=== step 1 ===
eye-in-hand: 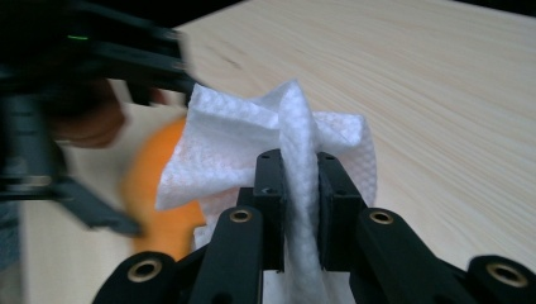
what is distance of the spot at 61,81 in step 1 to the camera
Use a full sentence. The scene depth at the spot at 61,81 in step 1 is 15.0 centimeters.
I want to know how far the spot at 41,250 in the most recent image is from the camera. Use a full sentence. From the look of it, the spot at 41,250 in the most recent image is 21.1 centimeters from the camera.
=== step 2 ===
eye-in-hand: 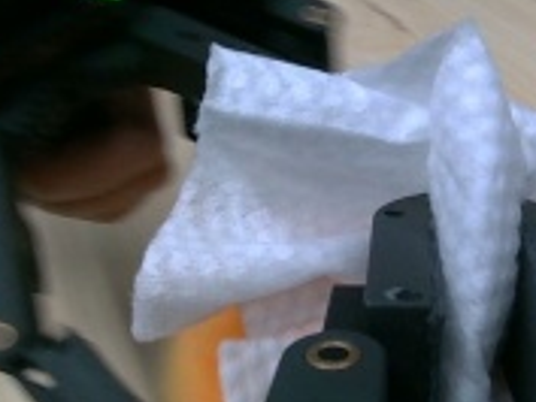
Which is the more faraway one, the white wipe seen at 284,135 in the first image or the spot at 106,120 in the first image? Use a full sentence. Of the white wipe seen at 284,135 in the first image and the spot at 106,120 in the first image, the more distant from the viewpoint is the spot at 106,120 in the first image.
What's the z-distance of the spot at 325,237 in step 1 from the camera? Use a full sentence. The camera is separated from the spot at 325,237 in step 1 by 7.5 centimeters.
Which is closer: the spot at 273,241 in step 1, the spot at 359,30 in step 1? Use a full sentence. Of the two, the spot at 273,241 in step 1 and the spot at 359,30 in step 1, the one nearest the camera is the spot at 273,241 in step 1.
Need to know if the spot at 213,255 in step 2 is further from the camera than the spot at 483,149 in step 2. Yep.
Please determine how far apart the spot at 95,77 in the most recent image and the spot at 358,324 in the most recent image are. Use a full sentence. The straight-line distance between the spot at 95,77 in the most recent image and the spot at 358,324 in the most recent image is 10.3 centimeters.
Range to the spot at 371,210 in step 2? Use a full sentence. The spot at 371,210 in step 2 sits 11.2 centimeters from the camera.
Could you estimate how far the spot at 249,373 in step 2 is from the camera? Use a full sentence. The camera is separated from the spot at 249,373 in step 2 by 10.6 centimeters.
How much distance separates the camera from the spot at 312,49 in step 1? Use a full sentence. The spot at 312,49 in step 1 lies at roughly 36.5 centimeters from the camera.
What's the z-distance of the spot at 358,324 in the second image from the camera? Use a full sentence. Along the camera's viewing axis, the spot at 358,324 in the second image is 7.8 centimeters out.
